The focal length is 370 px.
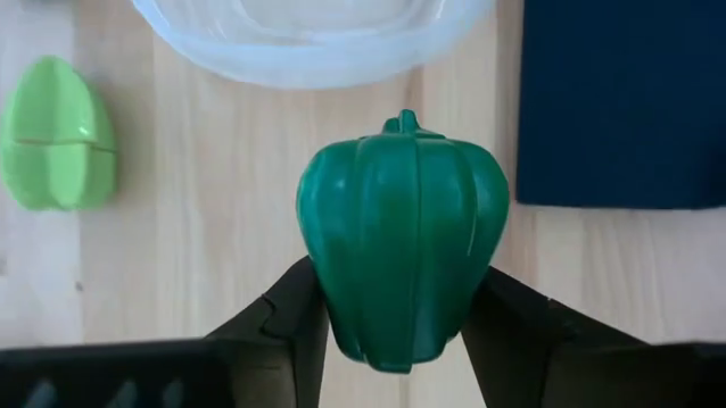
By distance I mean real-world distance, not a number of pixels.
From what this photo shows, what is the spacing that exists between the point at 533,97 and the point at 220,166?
170 millimetres

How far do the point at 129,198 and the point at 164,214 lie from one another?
0.023m

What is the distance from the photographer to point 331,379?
208 millimetres

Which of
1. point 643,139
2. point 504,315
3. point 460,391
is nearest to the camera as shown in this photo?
point 504,315

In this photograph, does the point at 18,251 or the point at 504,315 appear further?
the point at 18,251

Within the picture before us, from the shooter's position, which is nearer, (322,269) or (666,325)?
(322,269)

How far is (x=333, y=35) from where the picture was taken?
19.7 centimetres

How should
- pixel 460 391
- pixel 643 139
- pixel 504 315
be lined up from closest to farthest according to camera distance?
1. pixel 504 315
2. pixel 643 139
3. pixel 460 391

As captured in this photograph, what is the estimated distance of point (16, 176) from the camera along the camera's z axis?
7.00 inches

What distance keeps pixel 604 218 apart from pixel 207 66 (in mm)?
212

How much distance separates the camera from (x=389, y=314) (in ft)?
0.275

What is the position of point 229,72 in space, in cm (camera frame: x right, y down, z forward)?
(-6.2, -6.2, 17.2)

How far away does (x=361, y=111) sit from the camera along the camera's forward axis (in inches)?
7.79

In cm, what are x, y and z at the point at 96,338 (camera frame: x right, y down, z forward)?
(-15.9, 8.0, 21.8)

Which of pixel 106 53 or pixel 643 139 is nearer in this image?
pixel 643 139

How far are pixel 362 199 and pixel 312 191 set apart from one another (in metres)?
0.012

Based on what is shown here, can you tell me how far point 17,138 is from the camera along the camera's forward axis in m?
0.179

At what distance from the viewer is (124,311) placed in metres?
0.216

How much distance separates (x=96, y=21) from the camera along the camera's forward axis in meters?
0.208

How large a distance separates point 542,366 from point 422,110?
15.4cm

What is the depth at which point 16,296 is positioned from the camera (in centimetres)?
22.1

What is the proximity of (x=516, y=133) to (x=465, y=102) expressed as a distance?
0.031 metres

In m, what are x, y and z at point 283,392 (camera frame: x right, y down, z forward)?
(-0.012, 0.028, 0.055)
